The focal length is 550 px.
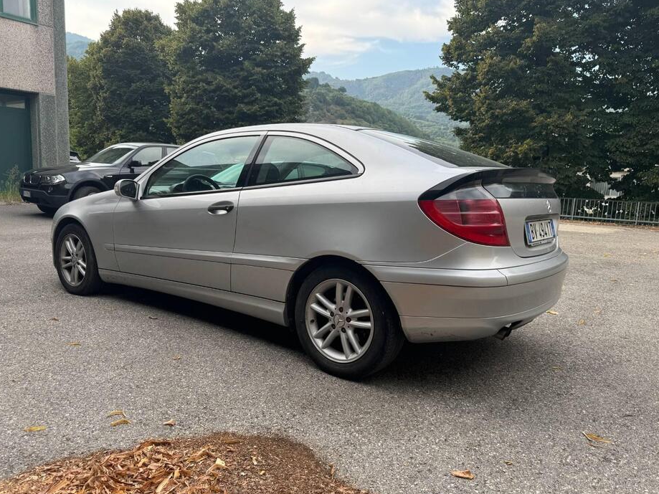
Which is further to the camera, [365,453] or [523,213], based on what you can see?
[523,213]

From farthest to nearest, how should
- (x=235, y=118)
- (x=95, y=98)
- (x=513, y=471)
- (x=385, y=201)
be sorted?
(x=95, y=98) > (x=235, y=118) > (x=385, y=201) > (x=513, y=471)

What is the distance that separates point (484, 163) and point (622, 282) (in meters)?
4.28

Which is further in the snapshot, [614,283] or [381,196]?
[614,283]

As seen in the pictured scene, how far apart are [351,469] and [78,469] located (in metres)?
1.14

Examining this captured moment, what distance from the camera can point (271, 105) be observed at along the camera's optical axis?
2910 cm

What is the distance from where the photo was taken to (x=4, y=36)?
50.0 feet

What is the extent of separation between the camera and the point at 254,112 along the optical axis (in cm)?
2861

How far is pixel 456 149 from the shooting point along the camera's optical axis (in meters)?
4.01

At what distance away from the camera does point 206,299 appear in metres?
4.12

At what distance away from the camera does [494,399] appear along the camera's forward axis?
10.3 feet

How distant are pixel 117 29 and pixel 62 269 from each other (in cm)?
3700

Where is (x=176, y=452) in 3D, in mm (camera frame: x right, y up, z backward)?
(-677, -904, -2383)

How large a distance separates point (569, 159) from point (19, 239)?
17886 mm

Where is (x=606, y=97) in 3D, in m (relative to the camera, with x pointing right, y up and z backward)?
(10.18, 5.49, -20.33)

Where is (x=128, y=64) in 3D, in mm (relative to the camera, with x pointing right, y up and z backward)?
(-13476, 12267, -36498)

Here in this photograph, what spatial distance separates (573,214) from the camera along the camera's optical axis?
712 inches

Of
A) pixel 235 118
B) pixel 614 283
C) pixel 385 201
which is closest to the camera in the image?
pixel 385 201

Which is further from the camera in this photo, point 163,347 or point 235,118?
point 235,118

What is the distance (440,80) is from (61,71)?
569 inches

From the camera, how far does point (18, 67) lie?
51.5 ft

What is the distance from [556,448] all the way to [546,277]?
3.47ft

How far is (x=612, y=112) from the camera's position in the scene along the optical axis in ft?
65.3
